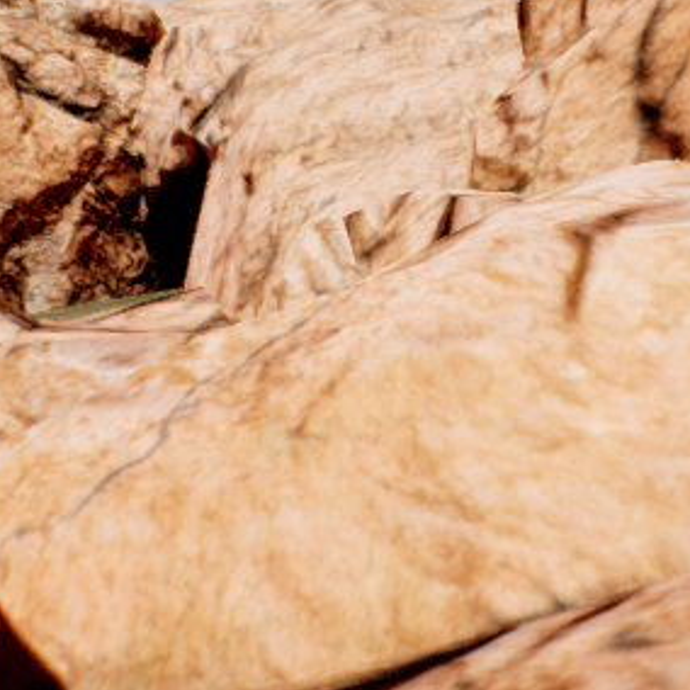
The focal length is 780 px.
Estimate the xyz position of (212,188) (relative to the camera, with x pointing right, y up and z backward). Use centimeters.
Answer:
(-316, 388, -1859)

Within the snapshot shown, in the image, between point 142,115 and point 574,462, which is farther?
point 142,115

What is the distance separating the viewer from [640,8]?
10899 millimetres

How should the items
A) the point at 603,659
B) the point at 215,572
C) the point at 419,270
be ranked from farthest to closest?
the point at 419,270 > the point at 215,572 > the point at 603,659

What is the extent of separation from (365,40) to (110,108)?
1041 centimetres

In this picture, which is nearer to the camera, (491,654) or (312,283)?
(491,654)

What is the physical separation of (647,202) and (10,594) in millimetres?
7269

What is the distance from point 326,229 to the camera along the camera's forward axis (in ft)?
42.7

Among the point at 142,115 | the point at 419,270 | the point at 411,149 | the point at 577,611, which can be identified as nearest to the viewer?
the point at 577,611

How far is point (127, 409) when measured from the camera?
915 cm

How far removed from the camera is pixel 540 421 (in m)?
6.50

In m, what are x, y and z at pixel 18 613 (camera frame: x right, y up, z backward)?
(-2.75, -2.17, -7.38)

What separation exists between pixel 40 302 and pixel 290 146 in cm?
1126

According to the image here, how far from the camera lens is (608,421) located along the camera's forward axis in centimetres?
630

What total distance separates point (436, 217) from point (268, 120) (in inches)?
276

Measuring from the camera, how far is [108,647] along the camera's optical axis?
682 cm

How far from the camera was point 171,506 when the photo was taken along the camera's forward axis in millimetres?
7302

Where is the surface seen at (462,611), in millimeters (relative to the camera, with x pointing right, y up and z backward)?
(832, -1754, -5717)

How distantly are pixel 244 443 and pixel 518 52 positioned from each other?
1282 cm

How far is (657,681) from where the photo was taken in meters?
3.46

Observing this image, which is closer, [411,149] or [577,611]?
[577,611]

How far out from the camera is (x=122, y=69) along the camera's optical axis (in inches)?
1009

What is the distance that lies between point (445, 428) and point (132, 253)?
20623 millimetres
